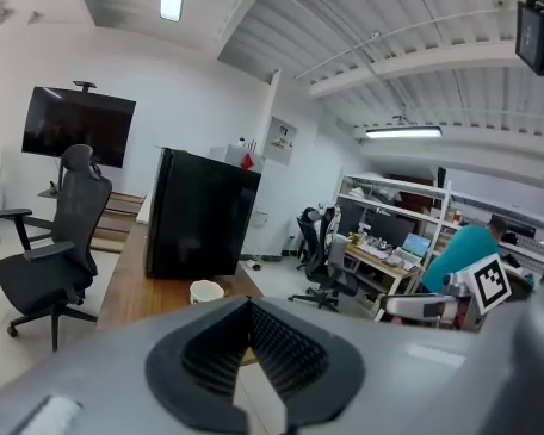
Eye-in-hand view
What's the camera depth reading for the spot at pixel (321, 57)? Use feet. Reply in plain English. 5.9 feet, roughly.
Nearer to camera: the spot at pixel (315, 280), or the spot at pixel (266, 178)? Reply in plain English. The spot at pixel (315, 280), it seems.
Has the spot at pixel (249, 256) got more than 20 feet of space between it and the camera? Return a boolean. False
